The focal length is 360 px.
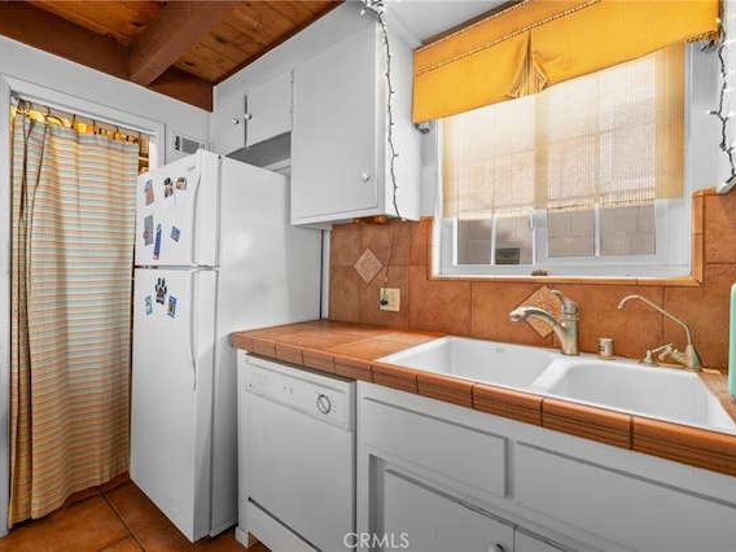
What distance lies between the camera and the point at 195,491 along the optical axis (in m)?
1.47

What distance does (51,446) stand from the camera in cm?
170

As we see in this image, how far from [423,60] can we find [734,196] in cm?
125

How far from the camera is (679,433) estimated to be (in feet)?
2.25

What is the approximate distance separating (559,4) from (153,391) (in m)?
2.33

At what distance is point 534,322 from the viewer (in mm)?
1433

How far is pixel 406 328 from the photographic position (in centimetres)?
177

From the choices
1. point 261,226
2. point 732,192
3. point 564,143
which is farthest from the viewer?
point 261,226

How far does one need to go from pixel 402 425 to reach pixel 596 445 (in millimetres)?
482

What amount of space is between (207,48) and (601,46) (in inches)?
73.9

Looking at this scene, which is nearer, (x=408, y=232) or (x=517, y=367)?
(x=517, y=367)

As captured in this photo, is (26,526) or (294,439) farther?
(26,526)

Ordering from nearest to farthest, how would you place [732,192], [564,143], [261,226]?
[732,192]
[564,143]
[261,226]

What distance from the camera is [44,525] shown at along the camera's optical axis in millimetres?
1638

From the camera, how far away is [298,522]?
1.32 metres

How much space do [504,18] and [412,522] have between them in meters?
1.82

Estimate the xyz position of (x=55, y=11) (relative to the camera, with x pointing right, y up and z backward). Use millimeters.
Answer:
(-1503, 1270, -1674)

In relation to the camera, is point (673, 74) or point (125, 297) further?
point (125, 297)

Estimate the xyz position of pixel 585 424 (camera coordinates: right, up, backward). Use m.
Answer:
(0.45, -0.31, -0.77)

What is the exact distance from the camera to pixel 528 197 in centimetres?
151

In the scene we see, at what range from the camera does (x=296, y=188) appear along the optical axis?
179cm

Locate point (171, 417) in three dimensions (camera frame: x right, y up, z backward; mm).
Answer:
(-880, -634, -1577)

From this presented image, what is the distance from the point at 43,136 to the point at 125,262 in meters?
0.71
